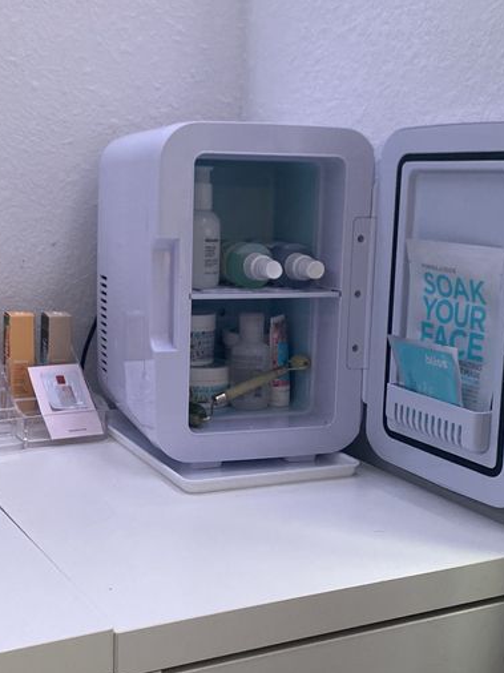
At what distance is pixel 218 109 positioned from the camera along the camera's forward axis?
4.20 feet

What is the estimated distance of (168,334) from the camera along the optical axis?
3.23 feet

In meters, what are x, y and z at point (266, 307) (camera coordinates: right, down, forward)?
(0.02, -0.03, 1.11)

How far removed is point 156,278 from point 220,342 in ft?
0.50

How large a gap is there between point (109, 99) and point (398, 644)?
2.37 ft

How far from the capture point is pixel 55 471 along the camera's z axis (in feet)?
3.21

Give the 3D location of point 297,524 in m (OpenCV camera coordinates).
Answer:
(0.04, 0.17, 0.88)

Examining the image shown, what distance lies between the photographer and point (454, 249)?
3.04ft

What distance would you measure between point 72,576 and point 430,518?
350 mm

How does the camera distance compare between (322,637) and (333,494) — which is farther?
(333,494)

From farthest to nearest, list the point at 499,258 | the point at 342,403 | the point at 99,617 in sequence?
the point at 342,403, the point at 499,258, the point at 99,617

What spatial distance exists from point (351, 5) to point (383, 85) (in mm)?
113

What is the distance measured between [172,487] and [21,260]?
37 centimetres

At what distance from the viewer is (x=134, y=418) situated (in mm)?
1036

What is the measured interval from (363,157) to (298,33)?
26cm

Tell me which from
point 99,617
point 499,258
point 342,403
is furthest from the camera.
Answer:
point 342,403

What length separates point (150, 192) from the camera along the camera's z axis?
3.15ft

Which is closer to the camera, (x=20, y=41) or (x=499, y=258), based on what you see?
(x=499, y=258)

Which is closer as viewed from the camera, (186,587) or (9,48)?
(186,587)

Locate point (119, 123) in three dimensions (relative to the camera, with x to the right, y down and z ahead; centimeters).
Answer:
(-16, -26, 120)

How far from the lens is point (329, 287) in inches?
41.2

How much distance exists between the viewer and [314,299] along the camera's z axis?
1.07 metres

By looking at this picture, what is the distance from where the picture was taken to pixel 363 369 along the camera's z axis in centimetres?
105
